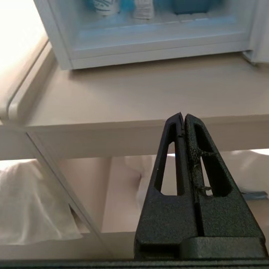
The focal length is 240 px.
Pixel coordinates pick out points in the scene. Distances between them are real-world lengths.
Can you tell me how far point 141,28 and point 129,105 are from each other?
0.168m

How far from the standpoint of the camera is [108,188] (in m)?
0.867

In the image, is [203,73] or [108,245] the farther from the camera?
[108,245]

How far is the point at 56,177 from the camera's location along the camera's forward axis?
0.541m

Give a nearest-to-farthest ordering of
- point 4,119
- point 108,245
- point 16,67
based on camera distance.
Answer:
point 4,119 < point 16,67 < point 108,245

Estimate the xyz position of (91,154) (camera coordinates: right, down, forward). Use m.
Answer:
(-0.076, 0.036, 0.452)

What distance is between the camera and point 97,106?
414mm

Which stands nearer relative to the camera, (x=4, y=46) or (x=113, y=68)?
(x=113, y=68)

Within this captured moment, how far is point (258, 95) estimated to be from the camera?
15.17 inches

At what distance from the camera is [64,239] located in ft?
2.589

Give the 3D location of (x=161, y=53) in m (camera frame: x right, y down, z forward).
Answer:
(0.050, -0.150, 0.451)

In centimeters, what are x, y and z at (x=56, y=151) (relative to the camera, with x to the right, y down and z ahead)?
(-13.9, 3.0, 45.8)

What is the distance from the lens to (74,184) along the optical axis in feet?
1.955

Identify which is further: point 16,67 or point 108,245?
point 108,245

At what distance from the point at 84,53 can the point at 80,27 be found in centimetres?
6.6

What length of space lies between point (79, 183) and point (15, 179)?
0.762ft

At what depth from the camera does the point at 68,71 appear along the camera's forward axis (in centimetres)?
49.7

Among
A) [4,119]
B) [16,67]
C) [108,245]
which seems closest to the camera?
[4,119]

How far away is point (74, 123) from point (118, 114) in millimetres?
70

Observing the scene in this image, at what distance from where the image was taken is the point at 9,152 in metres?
0.468

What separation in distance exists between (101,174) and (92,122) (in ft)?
1.436

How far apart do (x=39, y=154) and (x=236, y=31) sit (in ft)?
1.411

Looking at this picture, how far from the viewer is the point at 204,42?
1.438 feet
